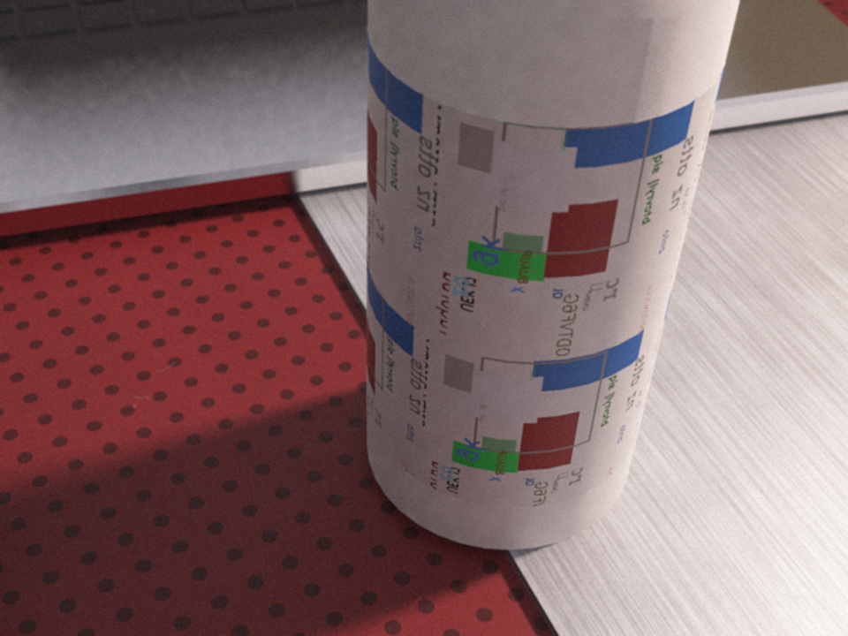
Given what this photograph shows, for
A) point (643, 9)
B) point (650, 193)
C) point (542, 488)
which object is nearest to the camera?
point (643, 9)

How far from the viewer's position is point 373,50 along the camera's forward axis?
0.651 ft

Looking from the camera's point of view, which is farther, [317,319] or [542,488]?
[317,319]

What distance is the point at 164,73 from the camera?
377mm

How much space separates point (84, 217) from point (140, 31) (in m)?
0.096

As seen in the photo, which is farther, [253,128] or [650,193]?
[253,128]

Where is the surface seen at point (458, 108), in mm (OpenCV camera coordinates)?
(5, -34, 185)

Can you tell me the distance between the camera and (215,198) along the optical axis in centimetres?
34.1

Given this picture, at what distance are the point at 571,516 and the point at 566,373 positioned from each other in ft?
0.155

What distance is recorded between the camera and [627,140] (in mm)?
186

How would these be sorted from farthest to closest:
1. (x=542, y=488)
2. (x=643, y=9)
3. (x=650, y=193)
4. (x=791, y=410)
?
(x=791, y=410)
(x=542, y=488)
(x=650, y=193)
(x=643, y=9)

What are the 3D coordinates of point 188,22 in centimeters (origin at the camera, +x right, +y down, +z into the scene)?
(-8.2, -10.3, 40.3)

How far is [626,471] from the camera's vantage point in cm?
26.5

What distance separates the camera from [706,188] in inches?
14.19

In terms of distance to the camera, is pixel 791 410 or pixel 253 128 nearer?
pixel 791 410

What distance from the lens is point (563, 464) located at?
0.239 metres

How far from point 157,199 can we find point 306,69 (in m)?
0.077

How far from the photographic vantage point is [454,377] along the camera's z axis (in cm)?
22.4

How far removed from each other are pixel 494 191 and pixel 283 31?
23.1 cm

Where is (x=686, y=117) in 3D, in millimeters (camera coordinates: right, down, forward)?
(43, -33, 191)

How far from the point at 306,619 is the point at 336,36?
0.224 meters

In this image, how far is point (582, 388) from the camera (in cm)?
22.4

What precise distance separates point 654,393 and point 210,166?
0.474ft
